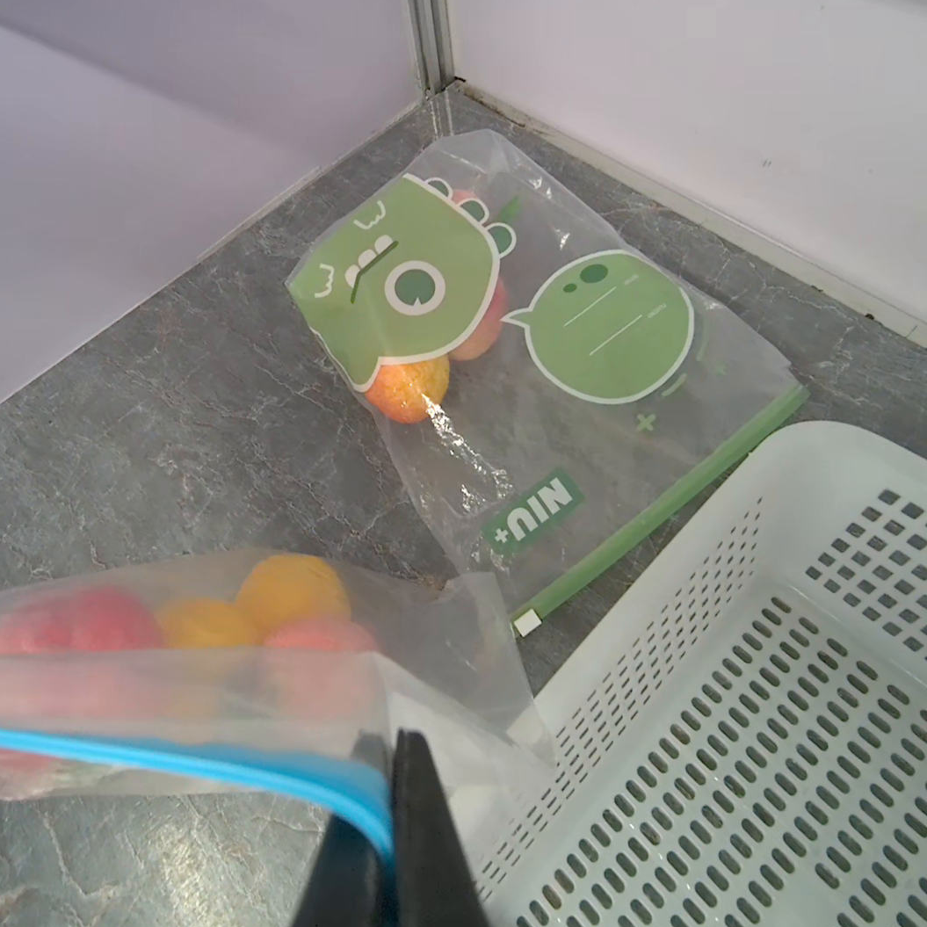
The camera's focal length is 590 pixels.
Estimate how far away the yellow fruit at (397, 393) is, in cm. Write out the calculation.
True size ≈ 6.0 cm
Opposite edges: (367, 398), (447, 387)
Apparent size = √((447 − 367)² + (398 − 387)²) = 81 px
Depth = focal length × true size / apparent size = 590 × 6.0 / 81 = 43.7 cm
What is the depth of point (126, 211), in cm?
59.7
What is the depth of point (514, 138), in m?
0.62
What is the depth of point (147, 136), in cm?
57.4
